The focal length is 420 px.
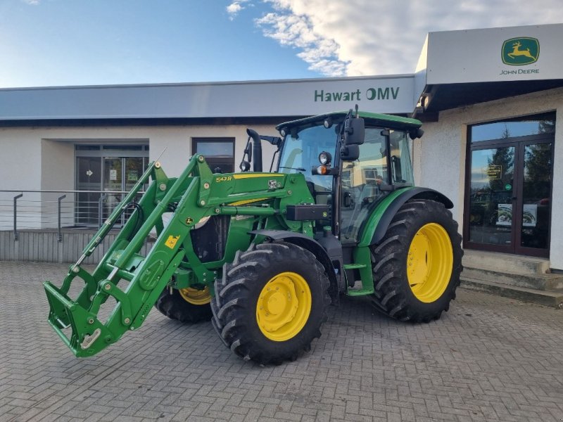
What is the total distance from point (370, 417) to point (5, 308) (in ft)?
17.1

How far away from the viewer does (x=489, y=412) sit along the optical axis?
3.03 metres

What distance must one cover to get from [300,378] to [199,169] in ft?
6.83

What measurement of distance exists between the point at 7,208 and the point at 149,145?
420 cm

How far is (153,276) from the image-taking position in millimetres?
3555

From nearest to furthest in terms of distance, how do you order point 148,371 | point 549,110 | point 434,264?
point 148,371 → point 434,264 → point 549,110

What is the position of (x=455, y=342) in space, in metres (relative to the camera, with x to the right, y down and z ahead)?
(1.86, 1.41, 4.45)

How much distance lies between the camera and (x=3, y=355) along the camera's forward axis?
13.3ft

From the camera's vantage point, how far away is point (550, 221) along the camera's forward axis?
273 inches

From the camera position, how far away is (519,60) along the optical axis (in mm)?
6184

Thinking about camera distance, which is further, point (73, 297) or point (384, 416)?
point (73, 297)

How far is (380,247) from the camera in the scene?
4.79 metres

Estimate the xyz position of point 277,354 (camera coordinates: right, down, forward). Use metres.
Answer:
(-0.03, 1.28, 3.73)

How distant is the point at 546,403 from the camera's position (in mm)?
3191

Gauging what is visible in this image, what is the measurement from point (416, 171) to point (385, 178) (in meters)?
4.42

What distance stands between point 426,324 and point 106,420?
3.68m

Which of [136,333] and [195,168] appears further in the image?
[136,333]

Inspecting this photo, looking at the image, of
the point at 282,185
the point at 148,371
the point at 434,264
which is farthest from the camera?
the point at 434,264

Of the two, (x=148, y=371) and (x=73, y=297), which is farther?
(x=73, y=297)

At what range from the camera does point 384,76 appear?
8.92 metres

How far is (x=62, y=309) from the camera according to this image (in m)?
3.76

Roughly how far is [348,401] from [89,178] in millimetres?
11372

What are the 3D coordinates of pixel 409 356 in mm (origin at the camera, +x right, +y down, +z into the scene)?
(1248, 1420, 4078)
